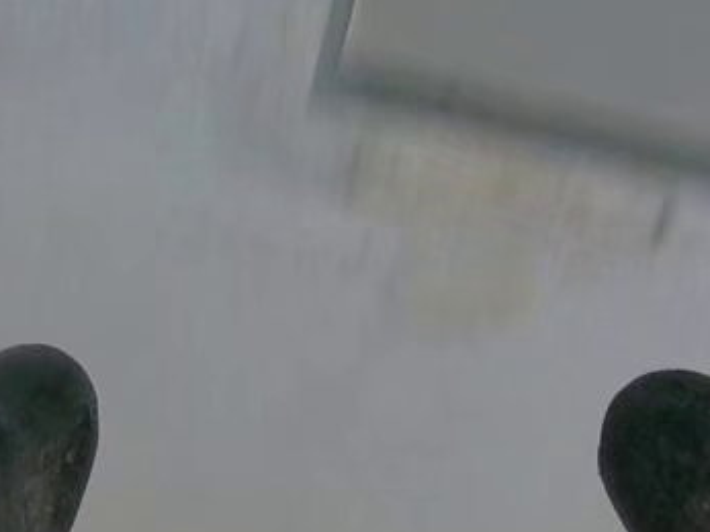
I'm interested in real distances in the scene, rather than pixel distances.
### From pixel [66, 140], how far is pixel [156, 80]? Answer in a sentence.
Measured in 3D, the distance from pixel [66, 140] to pixel [156, 80] is 0.9 in.

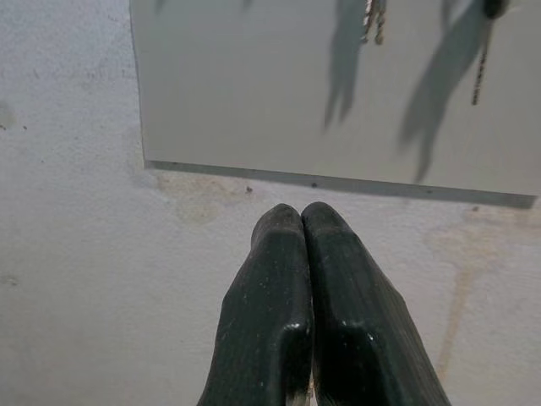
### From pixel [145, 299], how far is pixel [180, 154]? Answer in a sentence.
Measured in 3D, the distance from pixel [145, 299] to pixel [180, 154] is 7.2 in.

